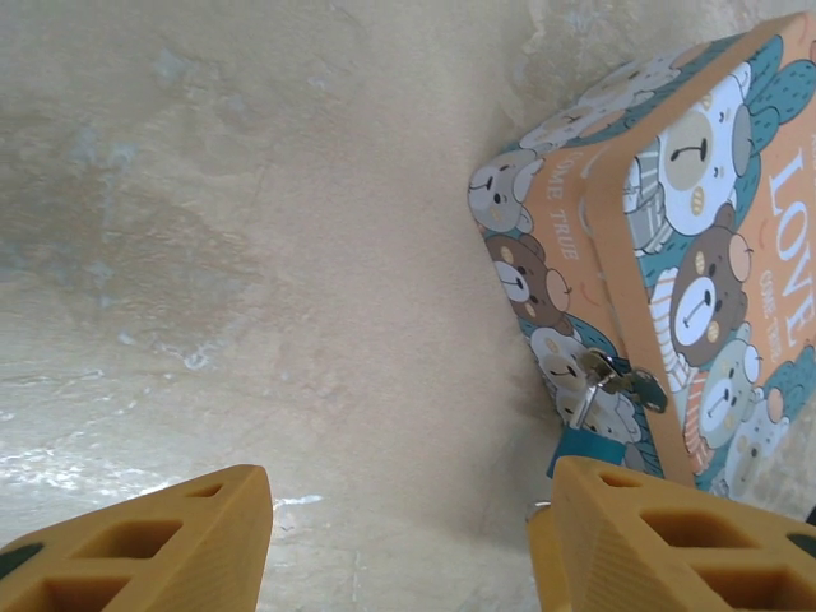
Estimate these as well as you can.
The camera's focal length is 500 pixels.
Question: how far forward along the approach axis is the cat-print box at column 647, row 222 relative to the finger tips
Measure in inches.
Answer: 2.9 inches

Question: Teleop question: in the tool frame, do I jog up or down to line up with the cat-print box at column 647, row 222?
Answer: up

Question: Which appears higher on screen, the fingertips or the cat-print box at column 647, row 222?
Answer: the cat-print box at column 647, row 222

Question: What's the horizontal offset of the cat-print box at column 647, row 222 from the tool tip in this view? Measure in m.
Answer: 0.071 meters right

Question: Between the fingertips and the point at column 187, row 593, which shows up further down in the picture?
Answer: the point at column 187, row 593

